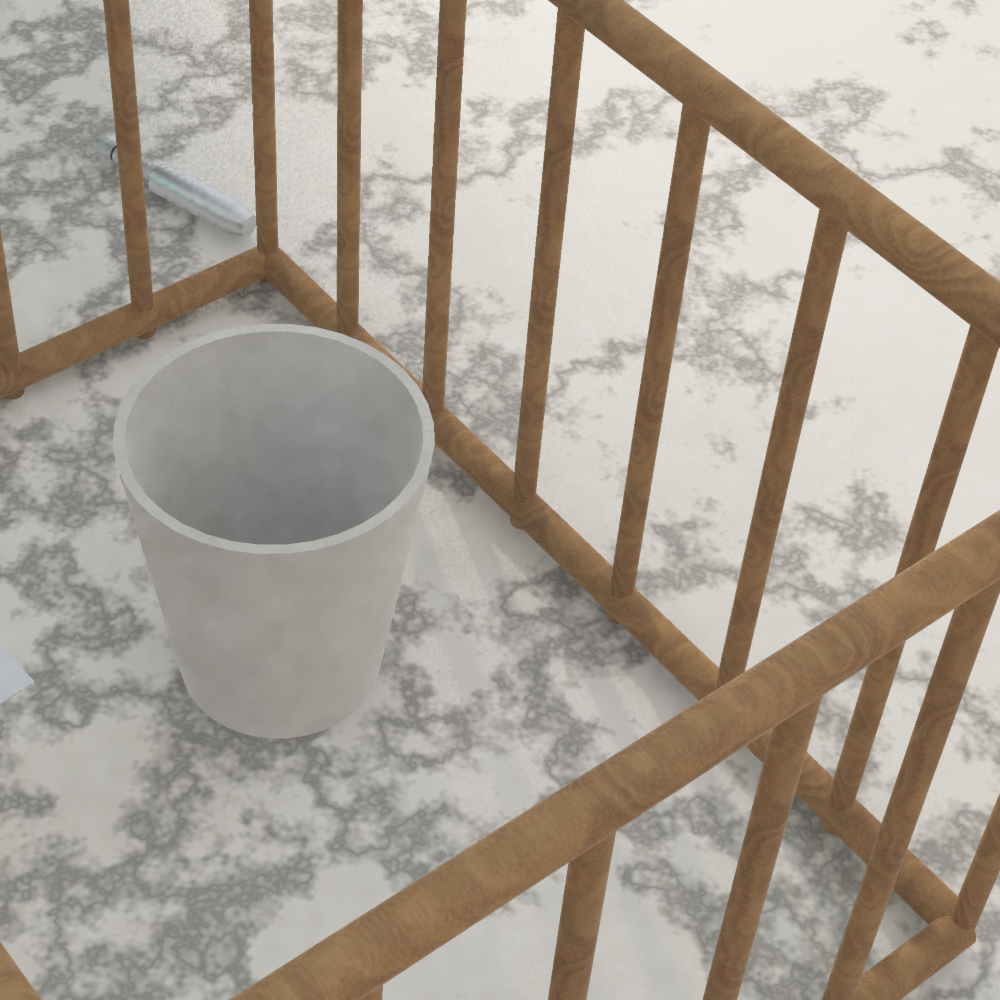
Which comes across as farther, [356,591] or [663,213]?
[663,213]

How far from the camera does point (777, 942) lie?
568 mm

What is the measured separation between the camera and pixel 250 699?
1.920 ft

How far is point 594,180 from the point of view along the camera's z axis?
0.779 metres

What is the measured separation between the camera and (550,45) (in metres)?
0.833

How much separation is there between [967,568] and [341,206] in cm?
31.5

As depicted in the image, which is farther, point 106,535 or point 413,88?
point 413,88

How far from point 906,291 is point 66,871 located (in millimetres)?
358

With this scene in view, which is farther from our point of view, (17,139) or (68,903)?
(17,139)

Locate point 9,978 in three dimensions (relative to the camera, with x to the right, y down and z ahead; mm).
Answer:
(-75, 73, 327)

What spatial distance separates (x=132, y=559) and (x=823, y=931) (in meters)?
0.232

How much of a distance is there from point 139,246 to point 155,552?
0.163m

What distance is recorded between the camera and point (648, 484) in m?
0.594

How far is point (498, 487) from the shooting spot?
2.157 ft

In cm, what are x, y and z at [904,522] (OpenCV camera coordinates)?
(12.8, 0.7, 67.3)

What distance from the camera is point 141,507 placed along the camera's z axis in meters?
0.534

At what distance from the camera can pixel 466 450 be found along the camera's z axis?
666 millimetres
